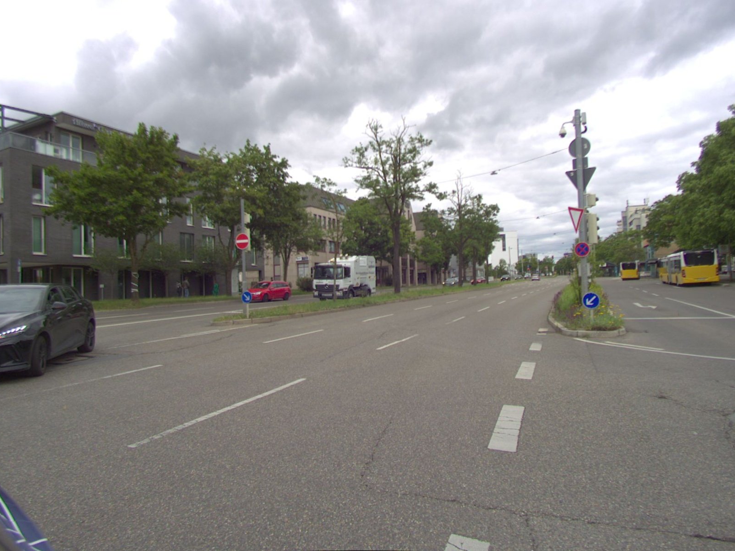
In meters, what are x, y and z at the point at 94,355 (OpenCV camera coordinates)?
(-5.38, 1.54, 9.00)

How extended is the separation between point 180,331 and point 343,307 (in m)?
9.18

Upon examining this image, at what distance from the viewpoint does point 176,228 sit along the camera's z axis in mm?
42629

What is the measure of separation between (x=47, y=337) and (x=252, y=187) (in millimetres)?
29217

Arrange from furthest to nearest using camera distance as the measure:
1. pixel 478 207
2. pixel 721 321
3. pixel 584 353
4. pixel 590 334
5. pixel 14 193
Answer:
1. pixel 478 207
2. pixel 14 193
3. pixel 721 321
4. pixel 590 334
5. pixel 584 353

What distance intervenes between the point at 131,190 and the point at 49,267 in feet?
51.8

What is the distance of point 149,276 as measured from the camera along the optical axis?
45541 mm

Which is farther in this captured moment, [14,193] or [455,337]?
[14,193]

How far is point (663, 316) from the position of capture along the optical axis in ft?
55.5

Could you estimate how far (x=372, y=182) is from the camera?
27.9 meters

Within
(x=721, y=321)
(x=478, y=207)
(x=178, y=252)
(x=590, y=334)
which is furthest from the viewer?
(x=478, y=207)

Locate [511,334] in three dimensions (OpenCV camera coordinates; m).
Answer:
(3.98, 1.57, 12.71)

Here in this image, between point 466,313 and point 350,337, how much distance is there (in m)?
9.99

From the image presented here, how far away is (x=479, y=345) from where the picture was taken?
10197mm

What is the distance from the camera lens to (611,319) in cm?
1425

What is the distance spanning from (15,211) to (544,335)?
34627 mm

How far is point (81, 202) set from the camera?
23.0m

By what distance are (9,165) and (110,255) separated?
831cm

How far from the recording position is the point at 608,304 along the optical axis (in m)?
11.9

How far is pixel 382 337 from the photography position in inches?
460

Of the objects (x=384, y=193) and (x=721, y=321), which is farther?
(x=384, y=193)

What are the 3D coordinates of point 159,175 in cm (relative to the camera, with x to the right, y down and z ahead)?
(-1103, -516, 2424)

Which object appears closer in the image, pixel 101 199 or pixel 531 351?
pixel 531 351
